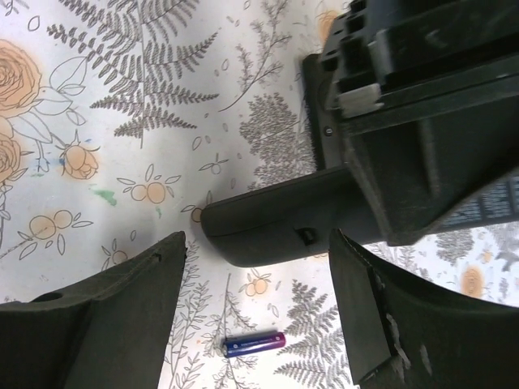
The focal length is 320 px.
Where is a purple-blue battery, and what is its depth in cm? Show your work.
Location: (242, 346)
Endpoints: (223, 349), (285, 339)
Apparent size = sqrt((285 - 223)**2 + (349 - 339)**2) = 63 px
Real size ~ 4.3 cm
Depth = focal length * real size / apparent size = 320 * 4.3 / 63 = 21.8 cm
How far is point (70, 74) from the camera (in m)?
0.175
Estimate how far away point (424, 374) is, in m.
0.067
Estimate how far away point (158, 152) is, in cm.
19.4
